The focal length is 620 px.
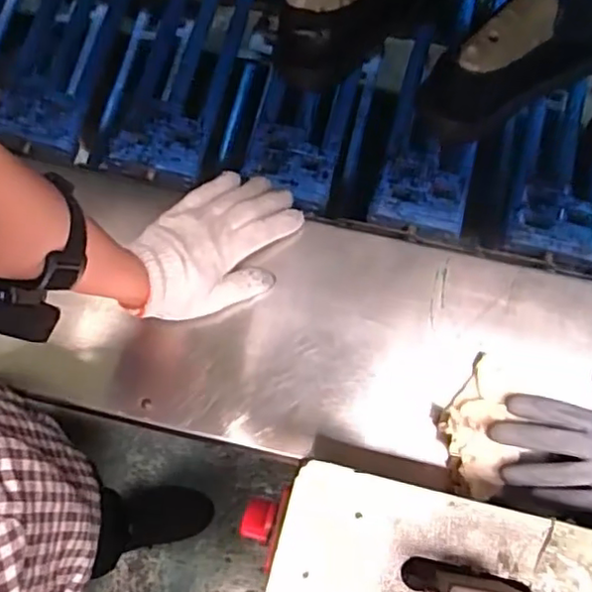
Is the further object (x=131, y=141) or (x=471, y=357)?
(x=131, y=141)

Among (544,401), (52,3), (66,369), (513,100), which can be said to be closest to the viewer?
(544,401)

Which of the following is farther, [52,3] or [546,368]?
[52,3]

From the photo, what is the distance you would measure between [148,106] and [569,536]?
1.944ft

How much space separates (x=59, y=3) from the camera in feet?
3.337

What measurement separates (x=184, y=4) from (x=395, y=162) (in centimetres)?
50.6

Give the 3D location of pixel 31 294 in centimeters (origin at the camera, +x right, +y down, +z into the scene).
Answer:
(-18.4, 0.0, 43.7)

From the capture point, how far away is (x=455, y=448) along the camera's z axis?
1.643ft

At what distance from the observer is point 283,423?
55.6cm

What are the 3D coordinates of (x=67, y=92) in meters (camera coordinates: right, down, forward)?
(-0.248, -0.219, 0.704)

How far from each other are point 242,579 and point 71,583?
2.320 ft

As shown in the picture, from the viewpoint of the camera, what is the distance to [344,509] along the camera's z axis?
385 mm

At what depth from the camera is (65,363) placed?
1.935 feet

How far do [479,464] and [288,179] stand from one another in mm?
344

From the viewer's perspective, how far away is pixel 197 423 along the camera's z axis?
56.0 centimetres

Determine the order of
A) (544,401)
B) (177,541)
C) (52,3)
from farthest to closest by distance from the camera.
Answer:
1. (177,541)
2. (52,3)
3. (544,401)

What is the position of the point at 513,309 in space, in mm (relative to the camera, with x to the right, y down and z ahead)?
(204, 14, 581)

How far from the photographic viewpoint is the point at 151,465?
1250 millimetres

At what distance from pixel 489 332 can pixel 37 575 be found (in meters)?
0.432

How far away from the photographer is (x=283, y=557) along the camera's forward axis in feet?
1.236

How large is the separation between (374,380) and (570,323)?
0.193 metres

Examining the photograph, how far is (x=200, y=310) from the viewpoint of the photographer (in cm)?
57.3

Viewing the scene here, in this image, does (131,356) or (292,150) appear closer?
(131,356)
